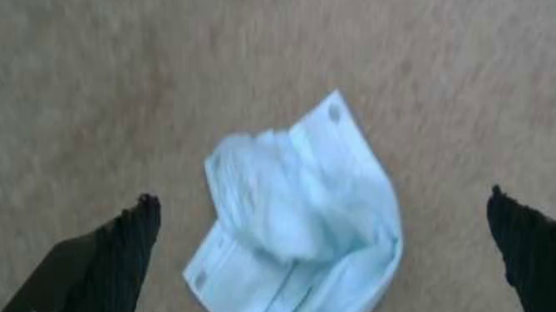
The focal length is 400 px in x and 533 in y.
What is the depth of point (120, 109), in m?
0.220
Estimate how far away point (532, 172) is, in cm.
22.8
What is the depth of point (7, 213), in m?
0.203
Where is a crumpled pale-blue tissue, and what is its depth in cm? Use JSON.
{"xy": [302, 246], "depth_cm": 19.3}
